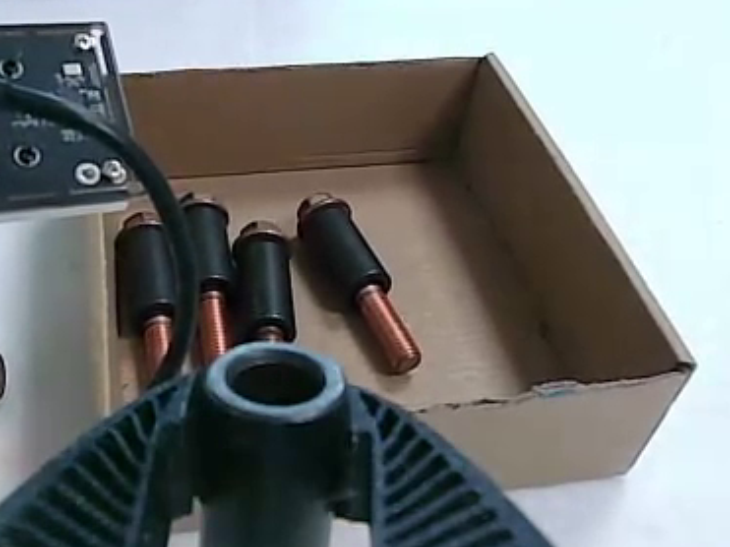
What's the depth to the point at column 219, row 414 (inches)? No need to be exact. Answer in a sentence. It's 5 inches away.
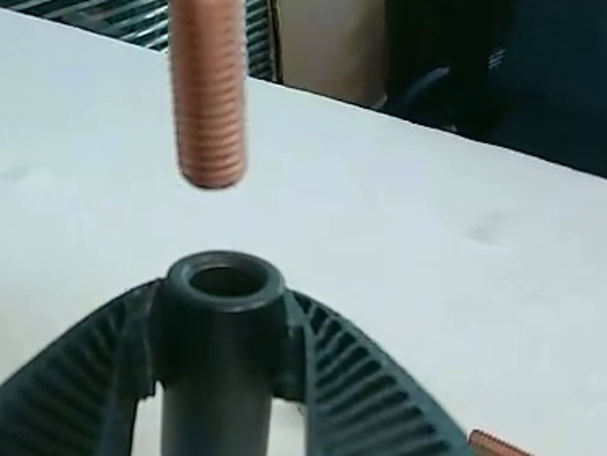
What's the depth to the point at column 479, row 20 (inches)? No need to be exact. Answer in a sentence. It's 24 inches away.
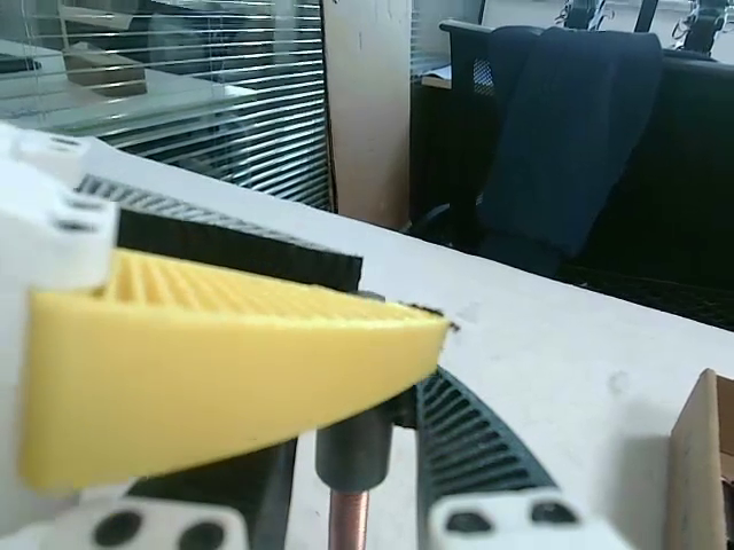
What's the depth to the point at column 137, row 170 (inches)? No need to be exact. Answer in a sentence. It's 23 inches away.
